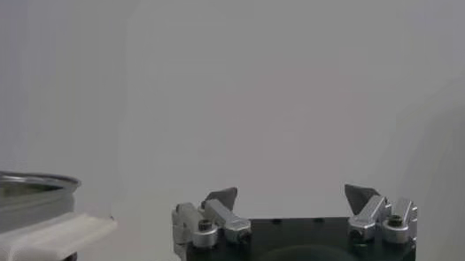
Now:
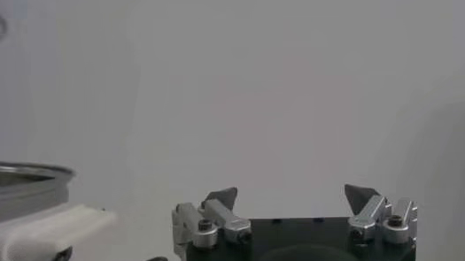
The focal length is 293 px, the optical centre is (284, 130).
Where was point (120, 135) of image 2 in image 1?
[125, 143]
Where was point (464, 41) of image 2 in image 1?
out of view
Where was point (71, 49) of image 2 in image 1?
[79, 60]
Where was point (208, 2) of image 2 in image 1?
[210, 12]
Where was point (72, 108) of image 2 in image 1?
[79, 117]
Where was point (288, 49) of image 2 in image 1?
[289, 57]
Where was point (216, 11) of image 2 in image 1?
[218, 21]
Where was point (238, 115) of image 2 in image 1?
[240, 122]
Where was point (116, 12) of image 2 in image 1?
[122, 24]
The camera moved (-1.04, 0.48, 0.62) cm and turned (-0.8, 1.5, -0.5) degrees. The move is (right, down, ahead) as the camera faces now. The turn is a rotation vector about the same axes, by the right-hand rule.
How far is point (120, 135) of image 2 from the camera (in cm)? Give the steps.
Same point in image 1: (125, 143)
Lens distortion: small
Corrected for the turn = (125, 143) rotated by (0.8, -1.5, 0.5) degrees = (115, 138)
Shift in x = 115 - 120 = -5 px, too small to triangulate
Depth by eye ≈ 49.0 cm
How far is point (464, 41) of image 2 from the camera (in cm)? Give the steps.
Same point in image 1: out of view, so can't triangulate
Depth by eye ≈ 58.2 cm
